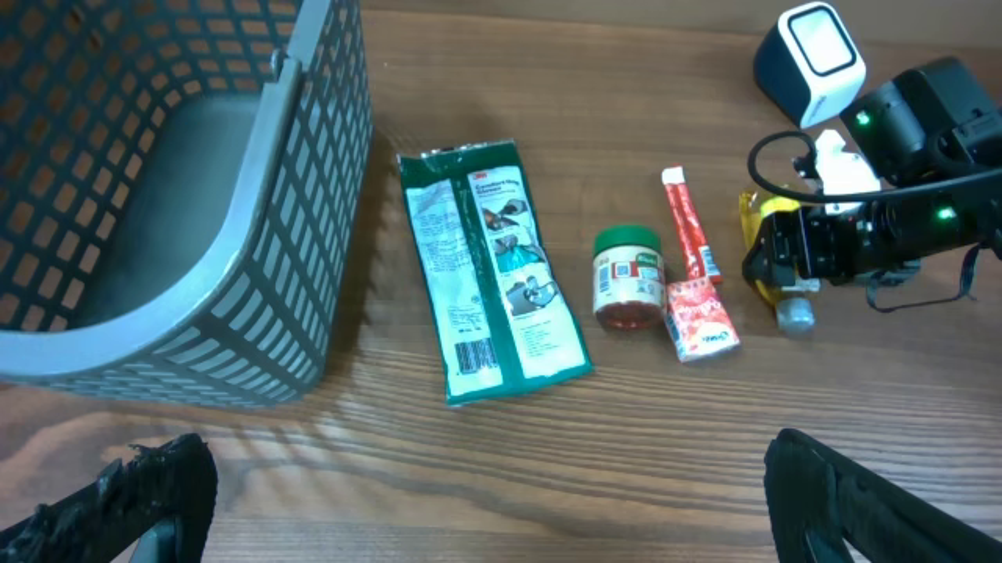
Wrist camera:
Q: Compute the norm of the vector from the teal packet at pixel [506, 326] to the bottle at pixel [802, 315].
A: 28.4 cm
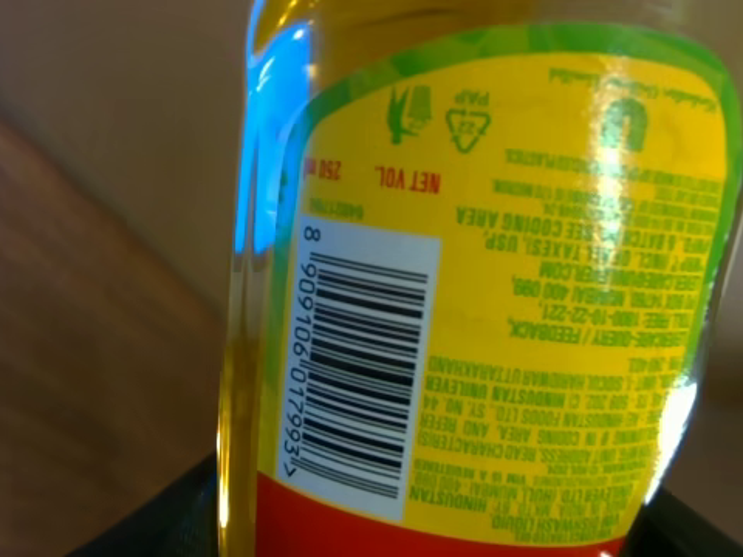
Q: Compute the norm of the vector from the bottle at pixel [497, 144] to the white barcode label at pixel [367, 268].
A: 1.8 cm
